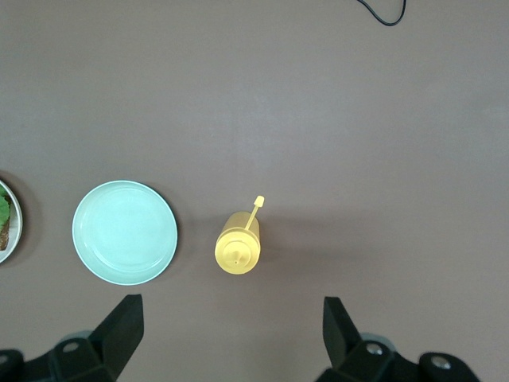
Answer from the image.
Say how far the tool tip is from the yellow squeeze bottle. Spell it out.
Twenty-five centimetres
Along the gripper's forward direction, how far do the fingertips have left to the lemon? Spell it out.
Not in frame
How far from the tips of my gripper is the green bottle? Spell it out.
No green bottle in view
